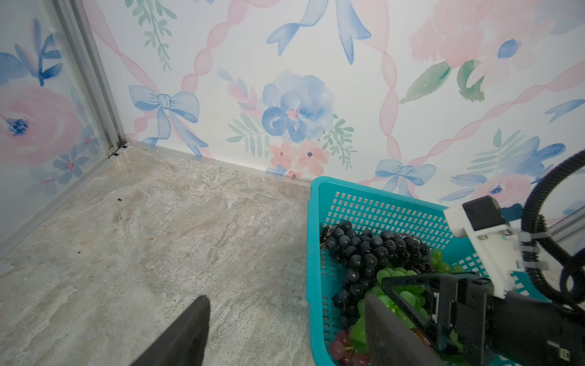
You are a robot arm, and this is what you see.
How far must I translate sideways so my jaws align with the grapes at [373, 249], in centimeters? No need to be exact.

right by 13 centimeters

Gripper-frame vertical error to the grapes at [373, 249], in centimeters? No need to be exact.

down by 14 centimeters

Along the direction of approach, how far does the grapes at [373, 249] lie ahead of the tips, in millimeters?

179 millimeters

